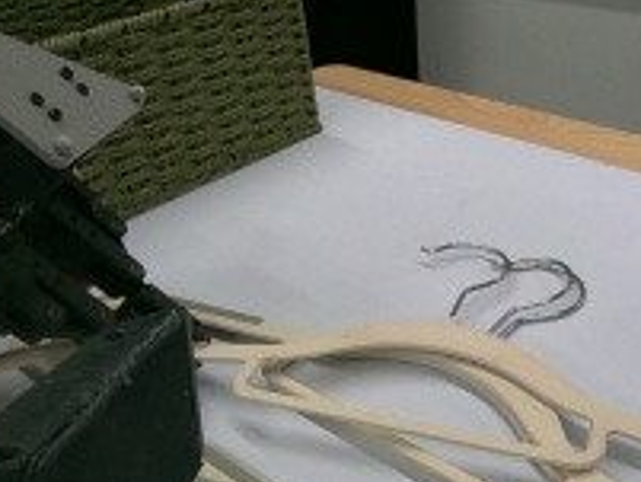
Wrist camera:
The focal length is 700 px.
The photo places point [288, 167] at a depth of 526 mm.
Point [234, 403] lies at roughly 319 mm from the camera.
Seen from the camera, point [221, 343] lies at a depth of 361 mm.
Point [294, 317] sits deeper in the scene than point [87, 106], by 92 mm.
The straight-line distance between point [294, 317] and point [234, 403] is 65 mm.
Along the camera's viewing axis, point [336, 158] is 528 mm out.
